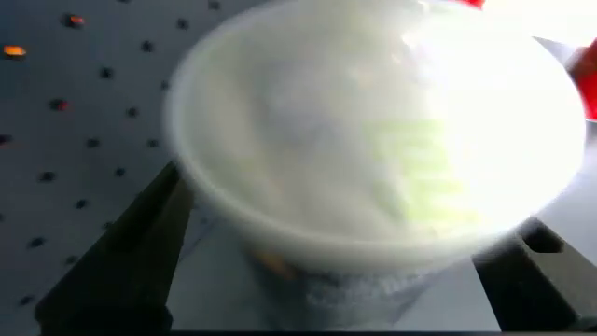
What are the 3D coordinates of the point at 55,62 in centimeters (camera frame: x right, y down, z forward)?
(-10.2, -4.7, 13.0)

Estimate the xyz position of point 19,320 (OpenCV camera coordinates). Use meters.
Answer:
(-0.152, 0.081, 0.169)

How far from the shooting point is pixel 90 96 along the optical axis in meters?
0.15

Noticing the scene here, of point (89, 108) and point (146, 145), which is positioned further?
point (146, 145)

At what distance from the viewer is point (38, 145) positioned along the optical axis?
0.461 ft

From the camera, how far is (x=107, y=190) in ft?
0.58

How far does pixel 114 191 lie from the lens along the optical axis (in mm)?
180

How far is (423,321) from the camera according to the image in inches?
8.45

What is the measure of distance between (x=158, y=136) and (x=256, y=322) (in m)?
0.15

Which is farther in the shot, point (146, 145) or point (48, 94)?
point (146, 145)

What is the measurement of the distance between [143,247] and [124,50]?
11.5 centimetres

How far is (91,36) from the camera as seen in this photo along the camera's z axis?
13.6 centimetres

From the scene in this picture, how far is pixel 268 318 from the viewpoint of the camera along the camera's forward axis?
0.23 meters

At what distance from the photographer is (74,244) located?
175mm

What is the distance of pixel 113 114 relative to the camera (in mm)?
160

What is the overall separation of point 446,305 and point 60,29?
0.27 metres

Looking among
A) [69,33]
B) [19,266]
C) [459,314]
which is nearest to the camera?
[69,33]

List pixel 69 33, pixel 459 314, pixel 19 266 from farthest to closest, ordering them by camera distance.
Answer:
1. pixel 459 314
2. pixel 19 266
3. pixel 69 33

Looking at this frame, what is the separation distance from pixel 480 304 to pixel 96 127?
26.9 cm

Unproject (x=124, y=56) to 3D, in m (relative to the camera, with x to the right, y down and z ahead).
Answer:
(-0.085, -0.058, 0.151)

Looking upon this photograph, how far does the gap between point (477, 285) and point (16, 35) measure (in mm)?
296

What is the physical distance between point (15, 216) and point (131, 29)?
10.4cm

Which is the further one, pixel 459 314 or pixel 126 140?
pixel 459 314
